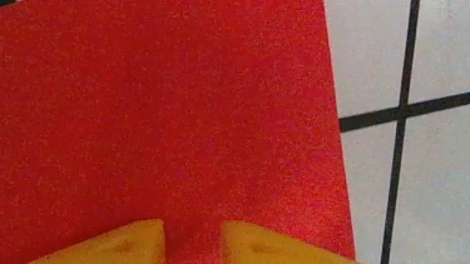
Current distance from fingertips to the red sheet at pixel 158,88 (inches)? Leave out the unit.
1.2
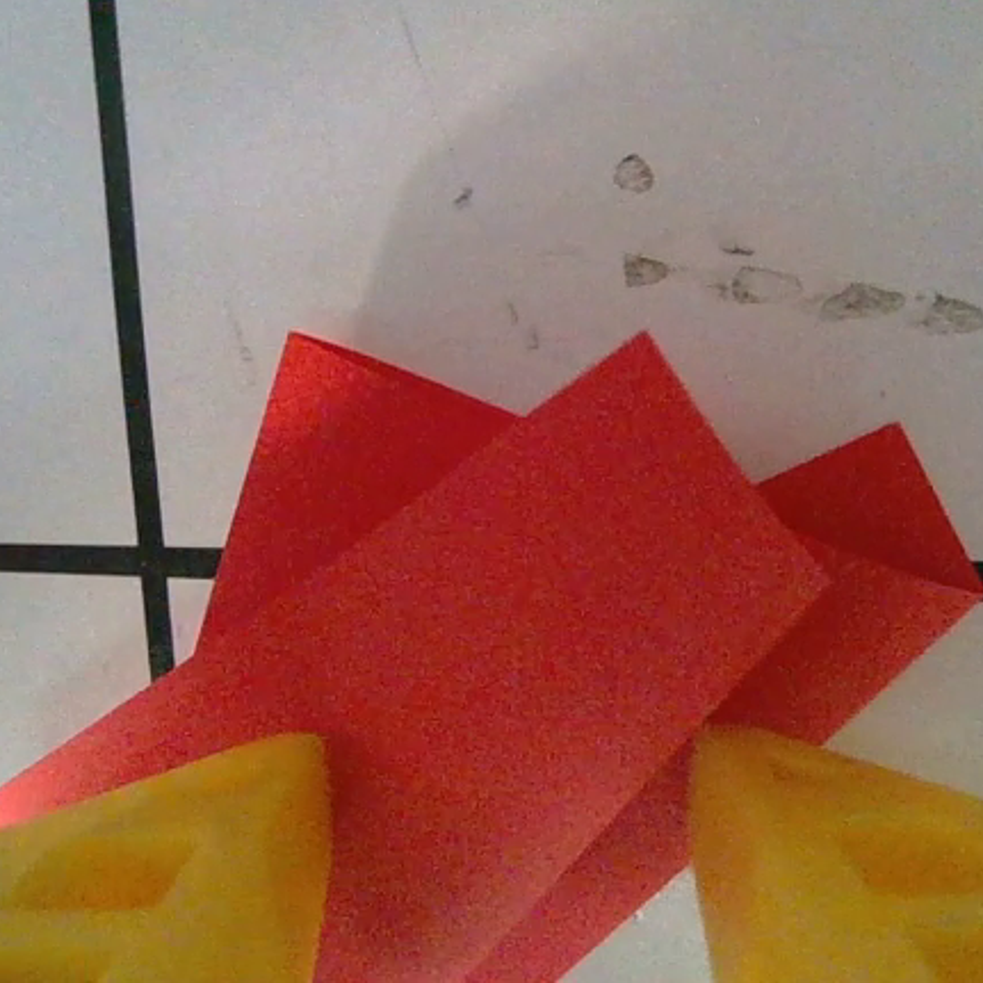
Current distance from fingertips to the paper at pixel 514,651 (inches)? Leave out the unit.
0.7
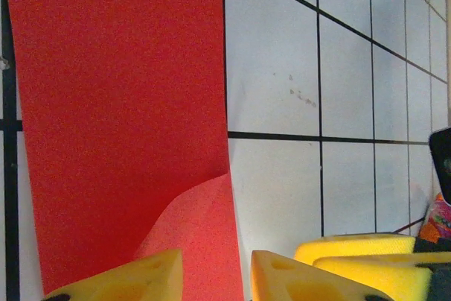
Current distance from fingertips to the red sheet at pixel 119,54 (inches)? Leave out the unit.
3.7
